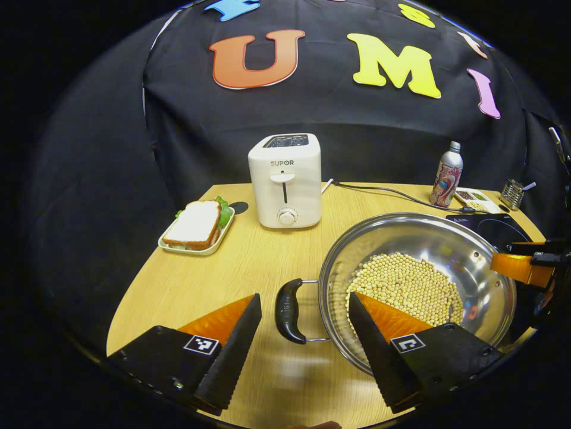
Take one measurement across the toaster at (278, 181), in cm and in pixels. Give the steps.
Real size ~ 10.7 cm
Opposite edges: (251, 182), (320, 180)
Apparent size = sqrt((320 - 251)**2 + (182 - 180)**2) = 69 px
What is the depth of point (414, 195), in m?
0.441
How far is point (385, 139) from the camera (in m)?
0.522
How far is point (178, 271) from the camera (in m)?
0.243
